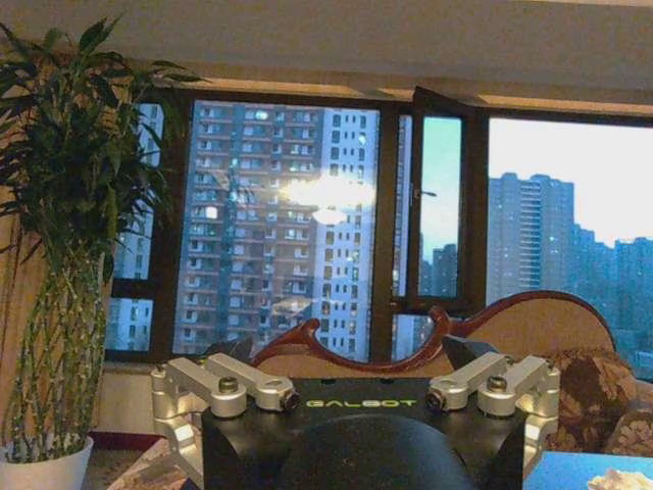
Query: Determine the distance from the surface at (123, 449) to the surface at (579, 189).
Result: approx. 10.6 feet
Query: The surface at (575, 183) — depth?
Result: approx. 8.5 feet
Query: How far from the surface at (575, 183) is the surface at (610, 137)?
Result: approx. 1.3 feet
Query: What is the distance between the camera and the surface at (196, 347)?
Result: approx. 7.9 feet
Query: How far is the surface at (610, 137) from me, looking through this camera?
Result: approx. 8.6 feet
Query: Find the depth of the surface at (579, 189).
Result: approx. 8.4 feet
